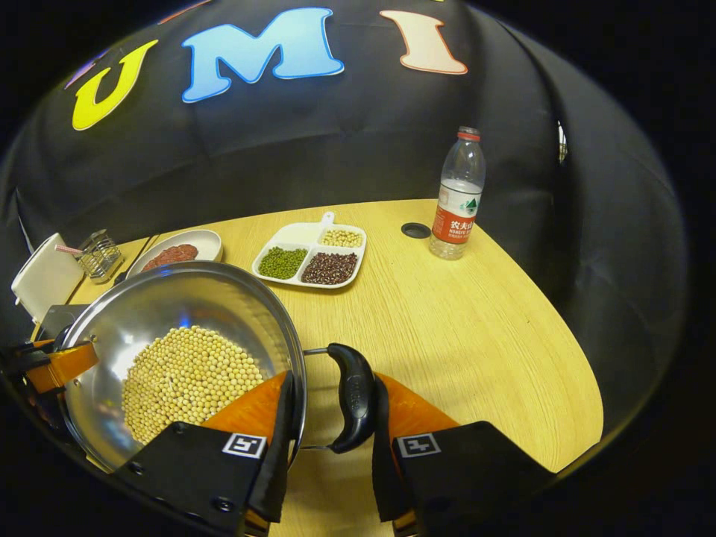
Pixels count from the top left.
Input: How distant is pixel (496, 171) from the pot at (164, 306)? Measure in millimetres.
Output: 761 millimetres
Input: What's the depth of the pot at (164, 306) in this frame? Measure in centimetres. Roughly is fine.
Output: 19 centimetres
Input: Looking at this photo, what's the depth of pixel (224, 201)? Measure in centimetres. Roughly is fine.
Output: 50 centimetres
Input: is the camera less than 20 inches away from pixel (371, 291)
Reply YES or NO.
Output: YES
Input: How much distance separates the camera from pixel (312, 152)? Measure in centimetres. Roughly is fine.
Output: 47 centimetres
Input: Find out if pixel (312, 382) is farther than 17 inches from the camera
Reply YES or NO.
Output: NO
